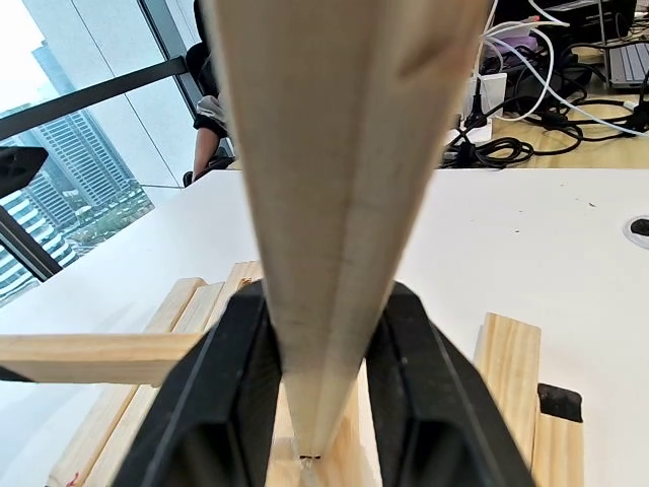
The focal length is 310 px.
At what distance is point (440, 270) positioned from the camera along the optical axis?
285mm

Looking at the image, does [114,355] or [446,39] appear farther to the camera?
[114,355]

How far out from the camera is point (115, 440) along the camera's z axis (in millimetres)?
205

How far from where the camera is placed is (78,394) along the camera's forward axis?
276 mm

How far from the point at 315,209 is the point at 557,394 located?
206 mm

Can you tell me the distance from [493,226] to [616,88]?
0.438 metres

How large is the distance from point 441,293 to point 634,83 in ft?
1.829

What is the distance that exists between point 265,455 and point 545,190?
390mm

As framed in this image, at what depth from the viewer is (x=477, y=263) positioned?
11.06 inches

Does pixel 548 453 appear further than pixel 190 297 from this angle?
No

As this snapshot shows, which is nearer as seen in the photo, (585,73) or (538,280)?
(538,280)

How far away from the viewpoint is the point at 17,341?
5.50 inches

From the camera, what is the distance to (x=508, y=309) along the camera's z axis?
0.238 metres

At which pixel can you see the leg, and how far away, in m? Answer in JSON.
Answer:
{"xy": [335, 152], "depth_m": 0.043}

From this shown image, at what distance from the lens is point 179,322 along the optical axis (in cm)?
28.3

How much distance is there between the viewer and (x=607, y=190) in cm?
31.4

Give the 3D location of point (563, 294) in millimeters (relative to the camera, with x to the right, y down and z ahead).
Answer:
(184, 25, 237)

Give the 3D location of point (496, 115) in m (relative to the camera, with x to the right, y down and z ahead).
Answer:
(0.283, -0.241, 0.508)
